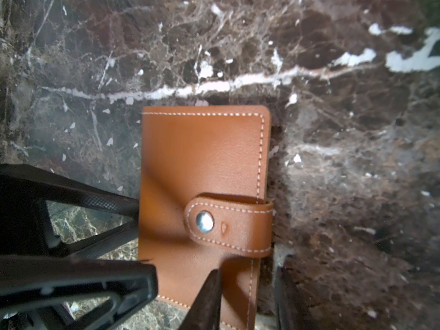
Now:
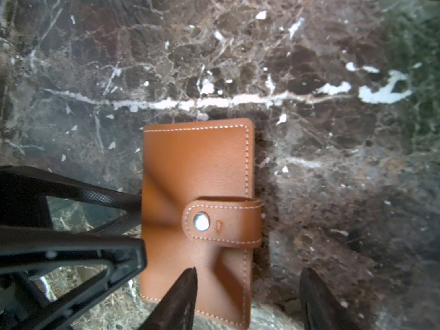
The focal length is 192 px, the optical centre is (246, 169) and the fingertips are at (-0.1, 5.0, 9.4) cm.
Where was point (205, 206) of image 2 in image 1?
[209, 205]
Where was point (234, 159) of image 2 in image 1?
[246, 154]
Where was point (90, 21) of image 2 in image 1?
[81, 10]
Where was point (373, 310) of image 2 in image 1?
[408, 322]
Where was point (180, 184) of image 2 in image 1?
[181, 178]
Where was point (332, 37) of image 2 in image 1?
out of view
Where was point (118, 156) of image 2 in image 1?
[117, 152]
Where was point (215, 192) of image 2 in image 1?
[221, 190]
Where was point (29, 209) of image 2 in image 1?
[27, 214]
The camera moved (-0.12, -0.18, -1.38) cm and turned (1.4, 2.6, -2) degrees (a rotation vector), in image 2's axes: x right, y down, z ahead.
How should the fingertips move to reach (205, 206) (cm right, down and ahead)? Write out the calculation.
Match in image 1: (209, 205)
Lens distortion: small
Corrected for the turn = (209, 205) rotated by (-1.4, -2.6, 2) degrees = (198, 209)
Disparity in x = 198 - 205 = -7 px, too small to triangulate
Estimated depth: about 10.1 cm
Right of the camera: about -2.2 cm
Down from the camera: about 1.8 cm
From the fingertips = (right, down, depth) - fingertips = (-2.2, 1.8, 10.1) - (-0.1, 5.0, 9.4) = (-2.1, -3.2, 0.7) cm
Between the fingers? no
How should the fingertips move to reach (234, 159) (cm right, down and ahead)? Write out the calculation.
Match in image 1: (246, 154)
Lens distortion: small
Corrected for the turn = (246, 154) rotated by (-1.4, -2.6, 2) degrees = (238, 159)
Disparity in x = 238 - 234 = 4 px, too small to triangulate
Estimated depth: about 9.9 cm
Right of the camera = (x - centre x) * depth / focal length = (234 - 246) * 9.9 / 192 = -0.6 cm
Down from the camera = (y - centre y) * depth / focal length = (159 - 169) * 9.9 / 192 = -0.5 cm
From the fingertips = (right, down, depth) - fingertips = (-0.6, -0.5, 9.9) - (-0.1, 5.0, 9.4) = (-0.5, -5.5, 0.5) cm
Between the fingers? no
